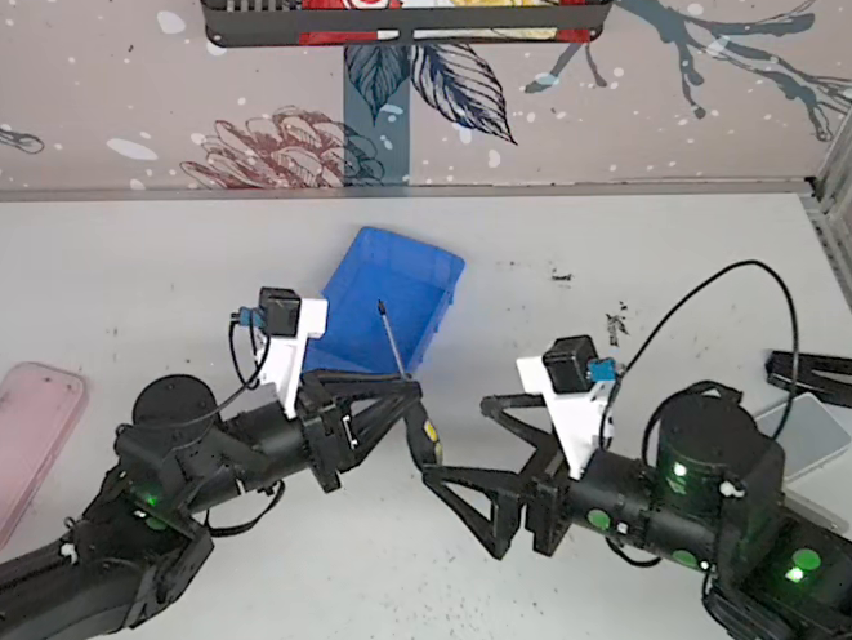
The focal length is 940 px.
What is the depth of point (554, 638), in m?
0.866
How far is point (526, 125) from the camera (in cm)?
121.1
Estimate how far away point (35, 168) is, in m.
1.244
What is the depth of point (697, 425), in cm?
57.6
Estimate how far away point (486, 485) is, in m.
0.635
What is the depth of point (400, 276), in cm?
113.5
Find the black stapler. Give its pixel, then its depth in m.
(826, 378), 1.021 m
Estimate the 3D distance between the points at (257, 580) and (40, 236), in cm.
55.7
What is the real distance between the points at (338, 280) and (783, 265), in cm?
56.1
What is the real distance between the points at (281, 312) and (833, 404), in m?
0.680
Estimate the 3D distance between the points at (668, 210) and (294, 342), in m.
0.744
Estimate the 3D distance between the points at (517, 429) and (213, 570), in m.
0.351
